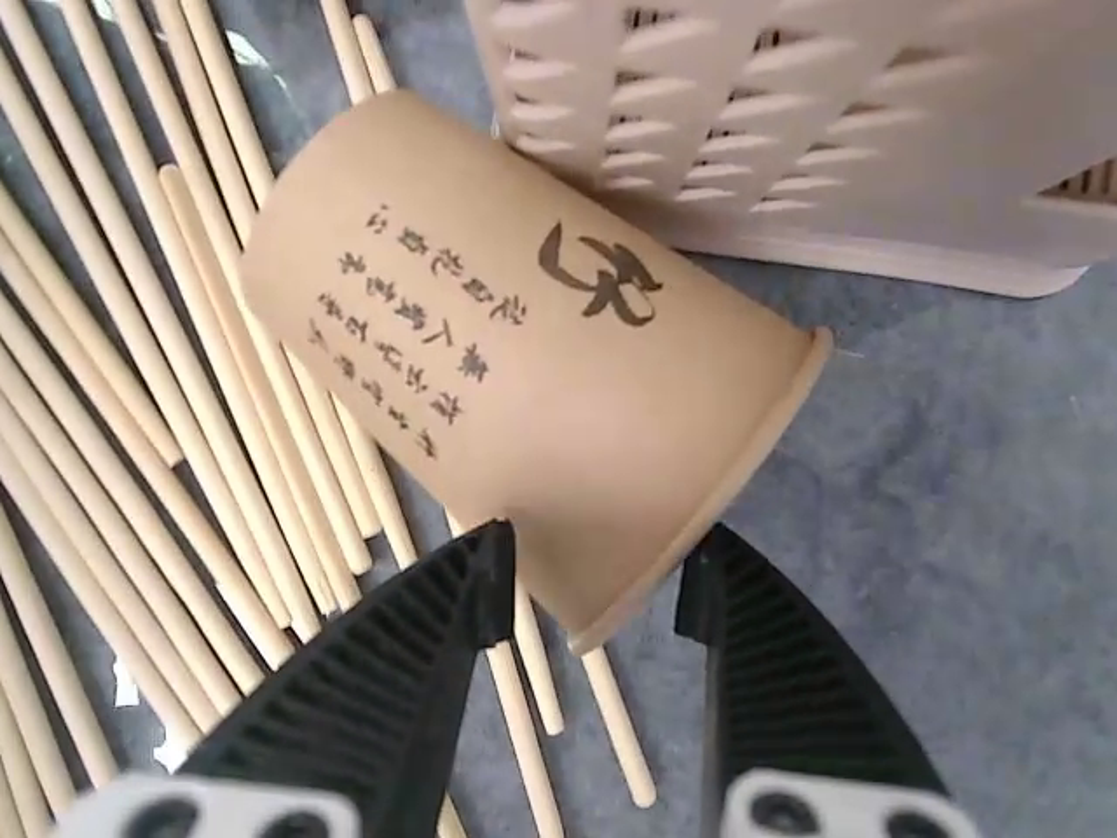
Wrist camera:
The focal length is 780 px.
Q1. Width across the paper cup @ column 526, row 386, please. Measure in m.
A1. I'd say 0.060m.

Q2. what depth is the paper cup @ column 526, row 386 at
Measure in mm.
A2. Somewhere near 123mm.

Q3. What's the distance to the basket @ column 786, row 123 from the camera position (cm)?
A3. 11.6cm from the camera.

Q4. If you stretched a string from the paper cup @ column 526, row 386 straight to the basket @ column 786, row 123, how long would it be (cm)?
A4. I get 5.5cm.

